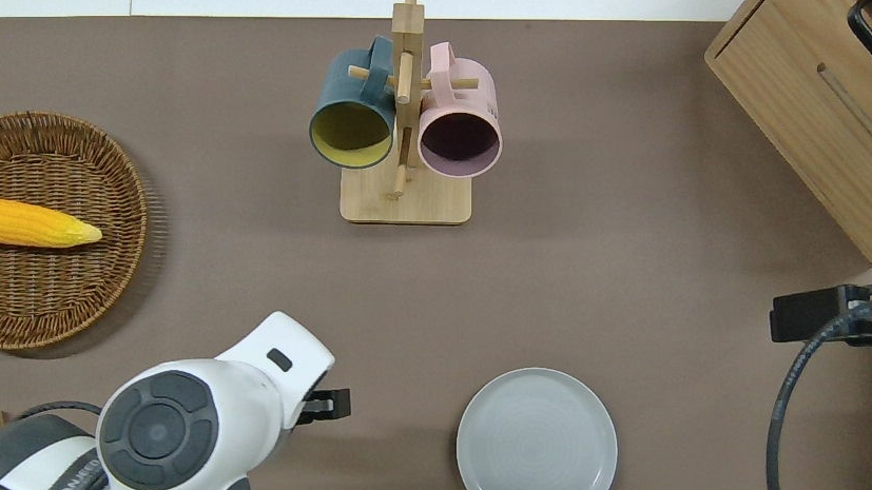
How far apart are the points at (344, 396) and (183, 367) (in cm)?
27.8
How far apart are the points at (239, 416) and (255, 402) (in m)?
0.04
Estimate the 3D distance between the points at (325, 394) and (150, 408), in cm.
25.0
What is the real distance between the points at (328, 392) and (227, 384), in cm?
21.2
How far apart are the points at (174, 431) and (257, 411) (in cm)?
7.4
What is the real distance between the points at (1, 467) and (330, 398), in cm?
27.3
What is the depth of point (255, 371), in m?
0.55
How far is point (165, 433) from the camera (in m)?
0.42
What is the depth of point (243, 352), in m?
0.57
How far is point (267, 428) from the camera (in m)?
0.53
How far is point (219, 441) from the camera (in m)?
0.43
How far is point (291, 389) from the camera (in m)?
0.57
